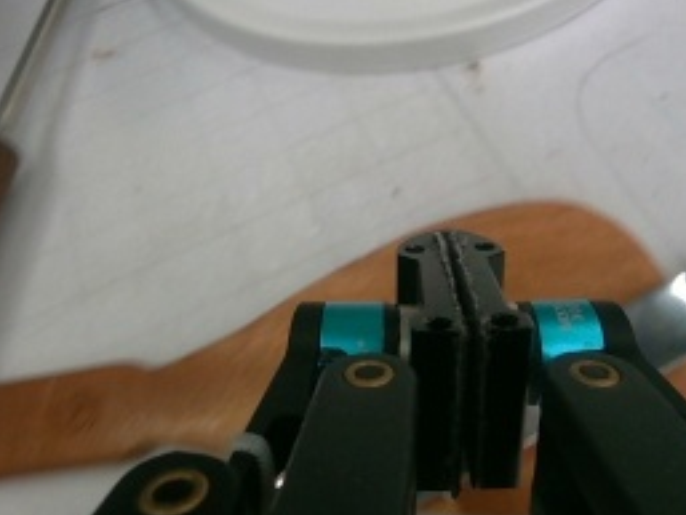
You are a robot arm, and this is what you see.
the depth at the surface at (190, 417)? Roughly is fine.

Approx. 0.14 meters

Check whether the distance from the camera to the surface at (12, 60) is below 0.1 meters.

No

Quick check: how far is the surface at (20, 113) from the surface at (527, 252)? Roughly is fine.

Approx. 0.18 meters

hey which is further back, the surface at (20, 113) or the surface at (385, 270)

The surface at (20, 113)

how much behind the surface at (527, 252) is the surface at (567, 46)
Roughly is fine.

Approx. 0.04 meters

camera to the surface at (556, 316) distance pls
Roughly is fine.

Approx. 0.07 meters

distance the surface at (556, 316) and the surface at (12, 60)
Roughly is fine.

Approx. 0.24 meters

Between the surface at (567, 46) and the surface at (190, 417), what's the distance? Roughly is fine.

Approx. 0.16 meters

